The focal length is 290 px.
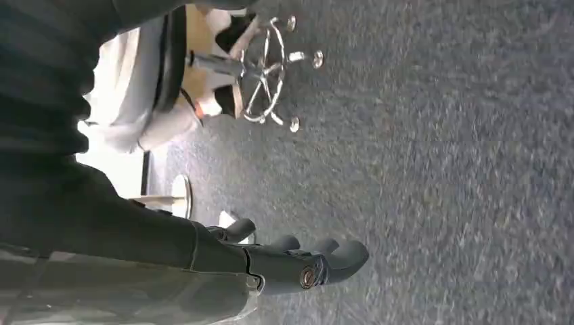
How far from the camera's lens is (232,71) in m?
0.971

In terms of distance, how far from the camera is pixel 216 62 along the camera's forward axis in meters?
0.932

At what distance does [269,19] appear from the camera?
1174 millimetres

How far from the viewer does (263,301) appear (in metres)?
1.237
